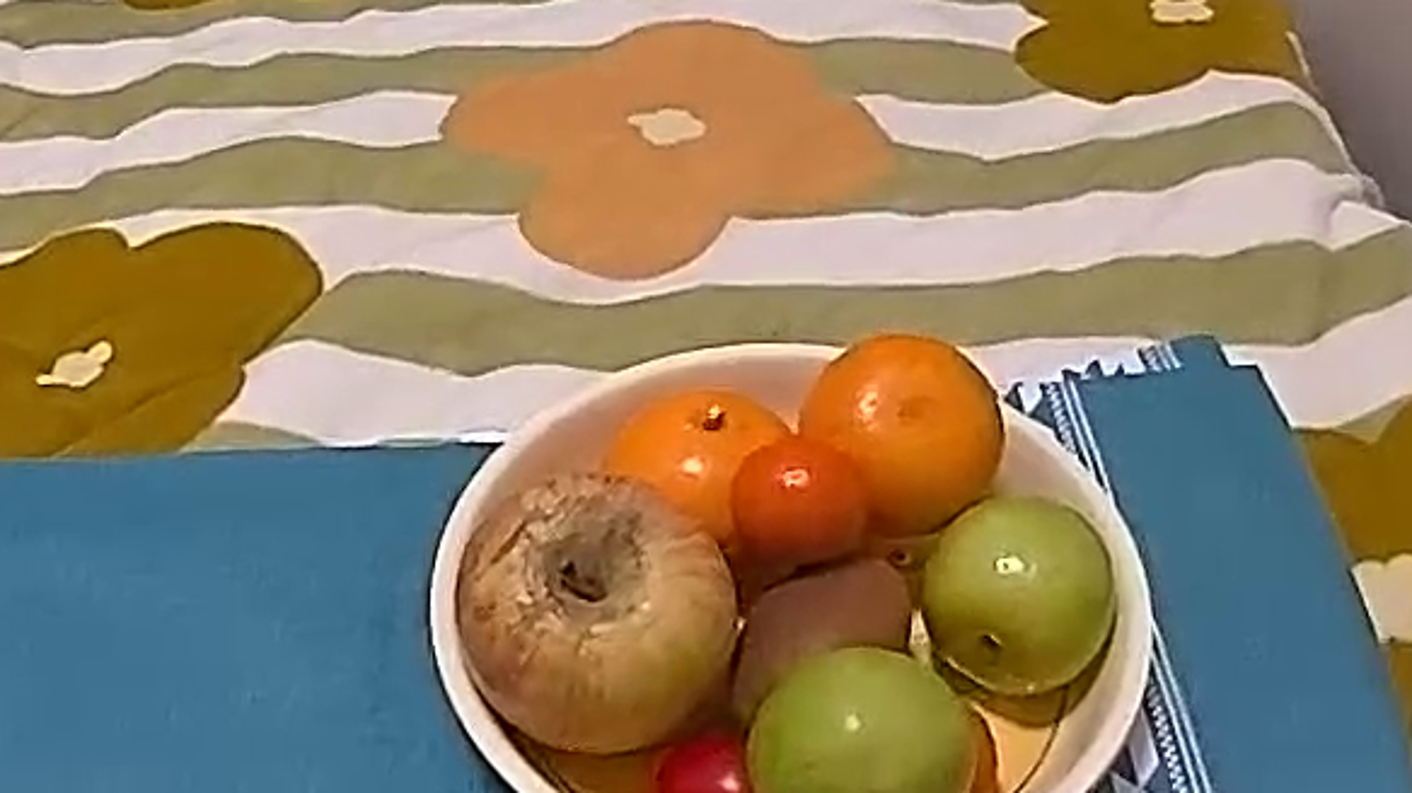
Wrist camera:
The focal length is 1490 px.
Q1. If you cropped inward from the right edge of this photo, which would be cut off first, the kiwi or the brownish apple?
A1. the kiwi

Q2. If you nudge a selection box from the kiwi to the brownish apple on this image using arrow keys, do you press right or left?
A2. left

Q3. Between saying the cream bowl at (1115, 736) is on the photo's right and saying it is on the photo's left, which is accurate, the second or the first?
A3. the first

